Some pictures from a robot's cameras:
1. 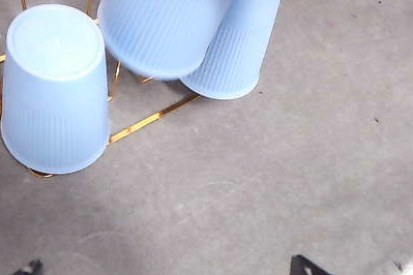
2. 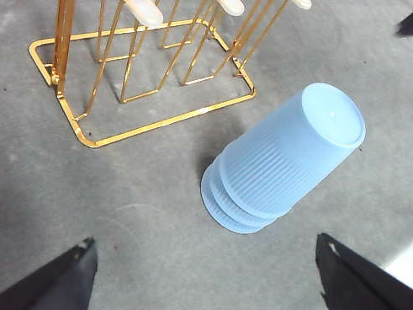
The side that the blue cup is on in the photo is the right.
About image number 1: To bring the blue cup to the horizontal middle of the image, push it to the right.
